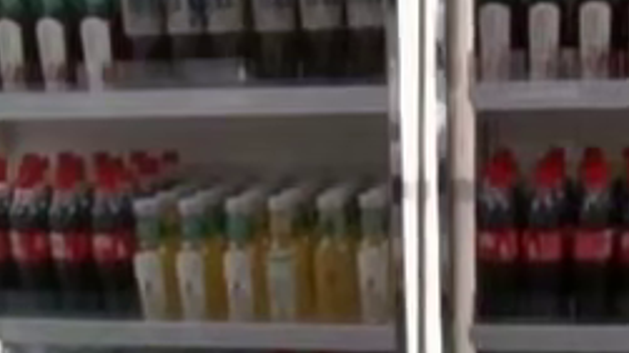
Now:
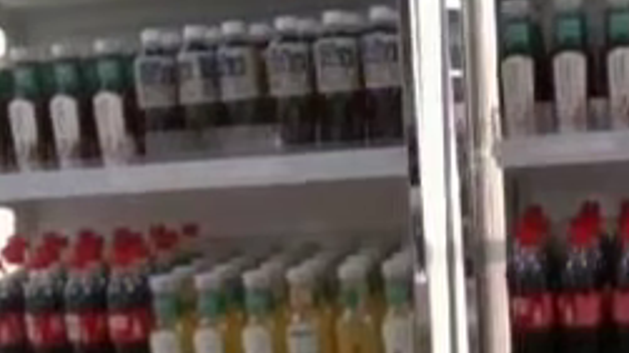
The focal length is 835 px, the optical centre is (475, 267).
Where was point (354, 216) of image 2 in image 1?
[332, 150]
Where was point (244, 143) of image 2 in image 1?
[228, 75]
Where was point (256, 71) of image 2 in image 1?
[243, 5]
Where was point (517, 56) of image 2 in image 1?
[494, 4]
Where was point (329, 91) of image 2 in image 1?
[313, 28]
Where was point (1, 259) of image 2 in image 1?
out of view
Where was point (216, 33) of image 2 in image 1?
out of view
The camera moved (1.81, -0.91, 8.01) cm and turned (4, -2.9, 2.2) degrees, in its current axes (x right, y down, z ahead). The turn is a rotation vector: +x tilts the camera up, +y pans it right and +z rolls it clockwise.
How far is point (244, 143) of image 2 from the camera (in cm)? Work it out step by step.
In image 1: (228, 75)
Lens distortion: small
With the camera's turn undone = (228, 75) rotated by (-4, 2.9, -2.2) degrees = (270, 146)
Shift in x = 270 - 244 = 26 px
Pixels from centre = 270 - 475 = -205 px
Depth = (focal length × move right - pixels from centre × move ahead) / shift = (835 × 1.81 - (-205) × 8.01) / 26 = (1511.35 - (-1642.05)) / 26 = 3153.4 / 26 = 121.3 cm
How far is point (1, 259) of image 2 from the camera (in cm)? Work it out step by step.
In image 1: out of view, so can't triangulate
Depth ≈ 134.8 cm
